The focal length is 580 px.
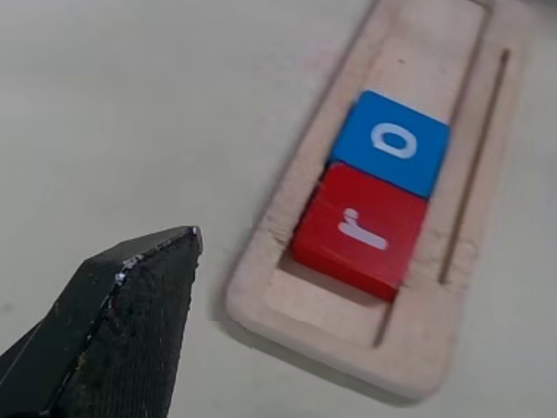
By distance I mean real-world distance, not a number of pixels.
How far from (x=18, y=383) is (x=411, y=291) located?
0.350 ft

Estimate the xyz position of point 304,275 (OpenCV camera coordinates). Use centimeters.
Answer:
(0.7, 1.7, 15.1)

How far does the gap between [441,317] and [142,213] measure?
83mm

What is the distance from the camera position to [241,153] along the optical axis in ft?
0.562

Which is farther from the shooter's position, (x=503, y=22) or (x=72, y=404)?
(x=503, y=22)

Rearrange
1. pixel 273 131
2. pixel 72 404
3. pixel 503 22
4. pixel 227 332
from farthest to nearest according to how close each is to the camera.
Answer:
pixel 503 22
pixel 273 131
pixel 227 332
pixel 72 404

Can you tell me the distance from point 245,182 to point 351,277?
0.135ft

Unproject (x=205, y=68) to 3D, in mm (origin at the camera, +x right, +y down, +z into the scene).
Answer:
(-22, -44, 186)

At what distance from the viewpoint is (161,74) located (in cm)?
18.2

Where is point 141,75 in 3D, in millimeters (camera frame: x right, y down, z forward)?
(-41, -40, 180)

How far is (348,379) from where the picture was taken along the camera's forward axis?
0.139m

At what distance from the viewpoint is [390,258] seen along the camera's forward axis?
151 millimetres

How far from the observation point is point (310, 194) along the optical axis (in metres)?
0.161

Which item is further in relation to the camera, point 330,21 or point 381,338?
point 330,21

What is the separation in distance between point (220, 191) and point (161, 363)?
0.082 metres

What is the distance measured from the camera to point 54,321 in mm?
71

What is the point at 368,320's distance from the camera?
147 mm

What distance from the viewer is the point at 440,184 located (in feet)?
0.556

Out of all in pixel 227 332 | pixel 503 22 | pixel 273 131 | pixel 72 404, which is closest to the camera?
pixel 72 404

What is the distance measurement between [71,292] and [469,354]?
10.7cm

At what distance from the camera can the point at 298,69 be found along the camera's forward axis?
19.1cm

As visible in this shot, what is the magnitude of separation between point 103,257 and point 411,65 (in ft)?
0.473

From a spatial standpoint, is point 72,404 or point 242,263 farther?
point 242,263
